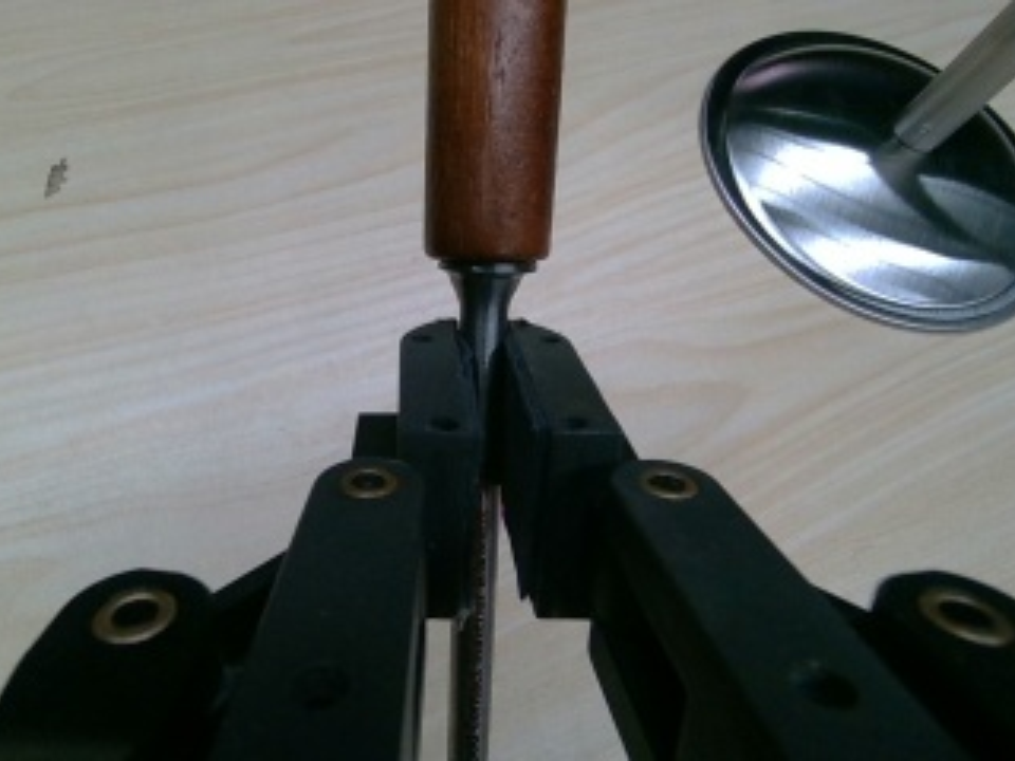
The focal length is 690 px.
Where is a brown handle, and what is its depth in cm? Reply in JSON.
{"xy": [496, 39], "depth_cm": 9.1}
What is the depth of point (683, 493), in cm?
7.6
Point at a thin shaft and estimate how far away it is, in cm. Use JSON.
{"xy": [946, 112], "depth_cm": 24.5}
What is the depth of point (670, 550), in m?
0.07
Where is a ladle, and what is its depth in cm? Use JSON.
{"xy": [896, 204], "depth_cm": 26.3}
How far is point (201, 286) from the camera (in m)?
0.22
